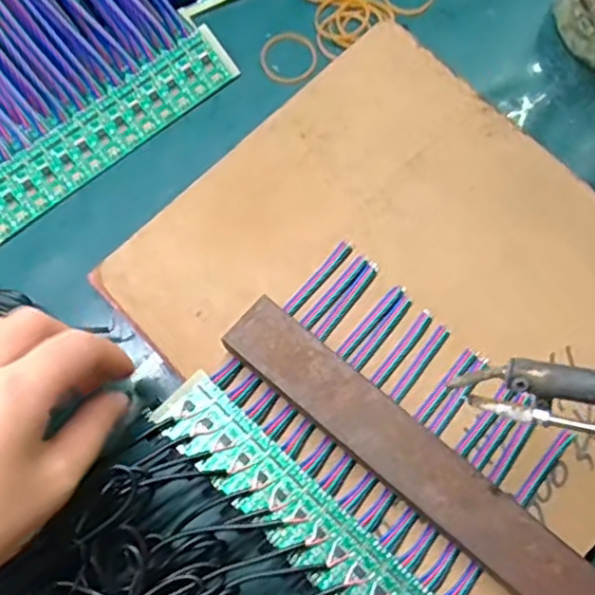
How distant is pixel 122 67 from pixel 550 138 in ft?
0.796

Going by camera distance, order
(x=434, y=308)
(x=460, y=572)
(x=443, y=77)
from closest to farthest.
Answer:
1. (x=460, y=572)
2. (x=434, y=308)
3. (x=443, y=77)

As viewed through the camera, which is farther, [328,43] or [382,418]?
[328,43]

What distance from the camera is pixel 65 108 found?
0.386 meters

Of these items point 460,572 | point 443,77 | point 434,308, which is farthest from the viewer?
point 443,77

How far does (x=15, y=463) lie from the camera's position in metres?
0.249

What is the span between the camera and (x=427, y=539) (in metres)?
0.295

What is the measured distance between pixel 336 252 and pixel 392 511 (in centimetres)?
12.9

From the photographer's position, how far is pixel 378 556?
0.295m

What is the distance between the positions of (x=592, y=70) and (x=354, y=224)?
6.85 inches

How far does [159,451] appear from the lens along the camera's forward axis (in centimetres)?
31.1

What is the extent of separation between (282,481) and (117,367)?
90 mm

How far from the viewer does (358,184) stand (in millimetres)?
359

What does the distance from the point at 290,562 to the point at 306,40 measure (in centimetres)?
29.2

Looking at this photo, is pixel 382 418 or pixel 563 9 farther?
pixel 563 9

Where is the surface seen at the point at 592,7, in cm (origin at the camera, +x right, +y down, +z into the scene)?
(15.7, -15.4, 36.8)

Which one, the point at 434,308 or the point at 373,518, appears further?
the point at 434,308

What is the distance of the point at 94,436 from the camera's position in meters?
0.289

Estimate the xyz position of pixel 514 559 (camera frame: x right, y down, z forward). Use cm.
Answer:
(9.0, 10.8, 27.5)

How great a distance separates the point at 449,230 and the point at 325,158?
2.99 inches

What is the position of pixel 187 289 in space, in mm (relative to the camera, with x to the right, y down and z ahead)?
(-55, -4, 346)

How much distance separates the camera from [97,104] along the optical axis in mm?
389

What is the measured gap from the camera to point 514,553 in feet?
0.904
